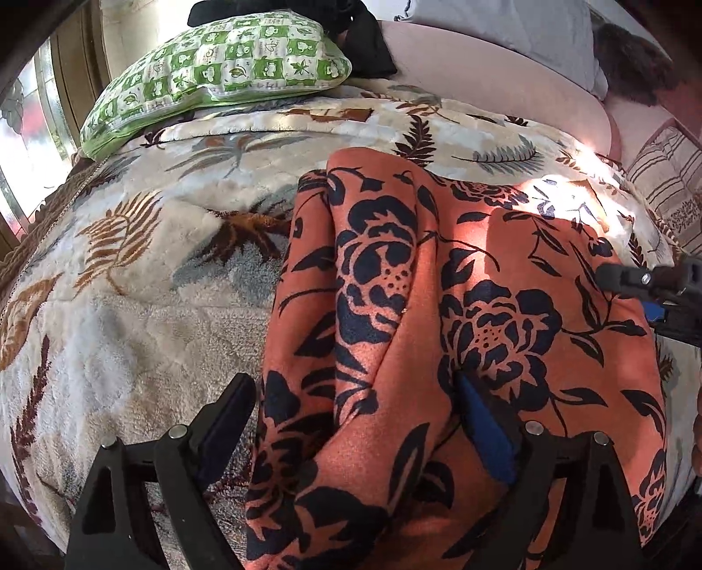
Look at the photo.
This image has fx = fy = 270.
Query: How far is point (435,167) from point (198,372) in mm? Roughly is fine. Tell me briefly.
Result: Roughly 281 mm.
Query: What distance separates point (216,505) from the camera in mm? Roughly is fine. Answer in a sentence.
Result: Point (216,505) sits about 84 mm away.
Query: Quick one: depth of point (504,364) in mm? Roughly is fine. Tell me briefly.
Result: 98 mm.
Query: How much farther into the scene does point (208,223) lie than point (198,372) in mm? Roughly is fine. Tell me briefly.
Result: Roughly 58 mm farther from the camera.
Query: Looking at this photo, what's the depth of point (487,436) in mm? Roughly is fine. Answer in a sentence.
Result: Its depth is about 73 mm.
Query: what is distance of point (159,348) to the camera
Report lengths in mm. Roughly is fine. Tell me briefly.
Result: Roughly 121 mm from the viewpoint.
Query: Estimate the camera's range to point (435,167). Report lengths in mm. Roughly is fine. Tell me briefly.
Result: Estimated at 253 mm.
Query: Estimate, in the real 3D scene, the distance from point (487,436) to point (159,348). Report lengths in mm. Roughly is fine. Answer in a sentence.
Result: It comes to 160 mm.
